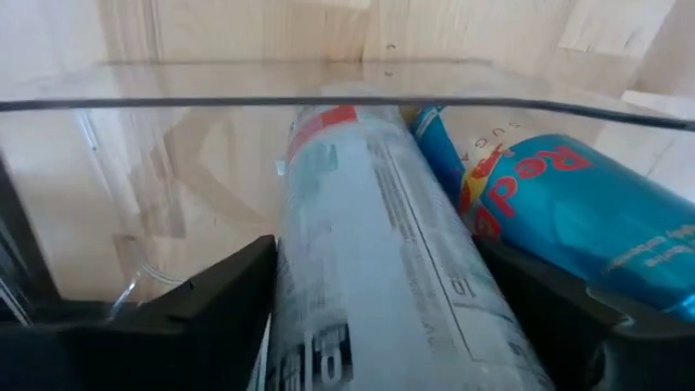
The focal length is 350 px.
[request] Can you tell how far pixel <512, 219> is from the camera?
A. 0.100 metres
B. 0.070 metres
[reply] A.
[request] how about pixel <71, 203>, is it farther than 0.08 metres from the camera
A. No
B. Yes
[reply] B.
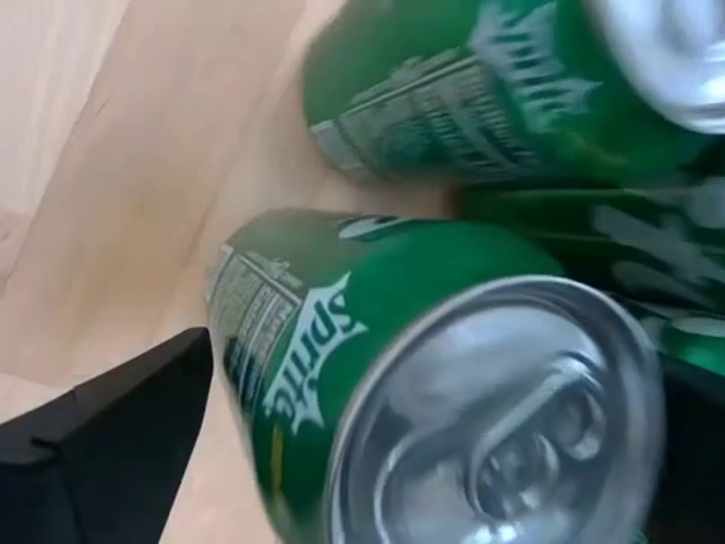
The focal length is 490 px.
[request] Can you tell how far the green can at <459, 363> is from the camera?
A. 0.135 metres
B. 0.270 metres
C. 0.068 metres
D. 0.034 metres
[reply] C.
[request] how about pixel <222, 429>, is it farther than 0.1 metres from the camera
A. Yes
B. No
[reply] A.
